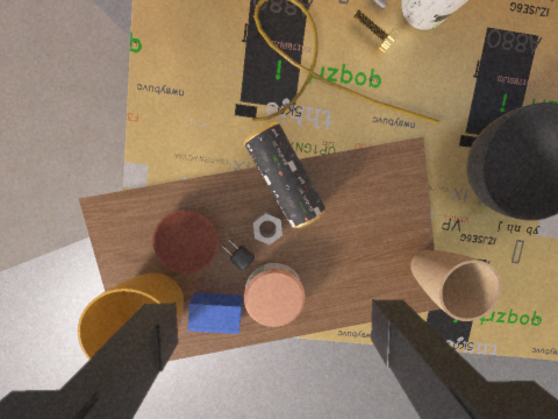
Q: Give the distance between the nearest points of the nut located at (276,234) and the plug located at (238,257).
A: 20 millimetres.
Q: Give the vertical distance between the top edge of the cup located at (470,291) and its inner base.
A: 84 millimetres.
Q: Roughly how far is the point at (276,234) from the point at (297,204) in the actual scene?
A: 61 millimetres.
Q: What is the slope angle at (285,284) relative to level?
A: 0 deg.
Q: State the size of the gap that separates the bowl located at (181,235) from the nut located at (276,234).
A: 50 millimetres.
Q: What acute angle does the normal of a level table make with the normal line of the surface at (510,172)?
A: 0 deg.
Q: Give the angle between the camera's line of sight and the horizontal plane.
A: 81 deg.
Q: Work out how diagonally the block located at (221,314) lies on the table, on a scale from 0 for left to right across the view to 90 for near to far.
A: 5 deg.
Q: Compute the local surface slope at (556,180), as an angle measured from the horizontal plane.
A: 67 deg.
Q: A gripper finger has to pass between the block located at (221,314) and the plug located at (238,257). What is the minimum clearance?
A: 45 millimetres.
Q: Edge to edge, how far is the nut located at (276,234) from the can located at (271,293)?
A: 32 millimetres.
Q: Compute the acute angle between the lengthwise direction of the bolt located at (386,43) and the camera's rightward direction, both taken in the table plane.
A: 36 deg.
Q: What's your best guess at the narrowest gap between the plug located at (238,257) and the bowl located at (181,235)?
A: 5 millimetres.
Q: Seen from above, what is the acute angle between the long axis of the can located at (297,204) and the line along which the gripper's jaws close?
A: 61 deg.
